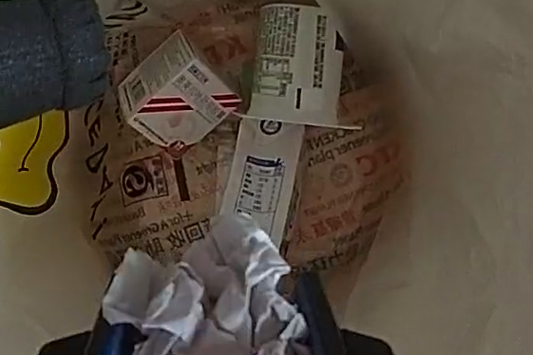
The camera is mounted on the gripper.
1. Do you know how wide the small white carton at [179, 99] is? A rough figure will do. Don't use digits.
Six centimetres
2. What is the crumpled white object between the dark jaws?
A crumpled piece of paper
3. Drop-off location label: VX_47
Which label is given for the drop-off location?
The drop-off location is labelled VX_47.
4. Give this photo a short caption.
Gripper over discarded packaging
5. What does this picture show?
A gripper holds a crumpled piece of white paper above a bin-like container with discarded packaging and a printed brown bag in the bottom.
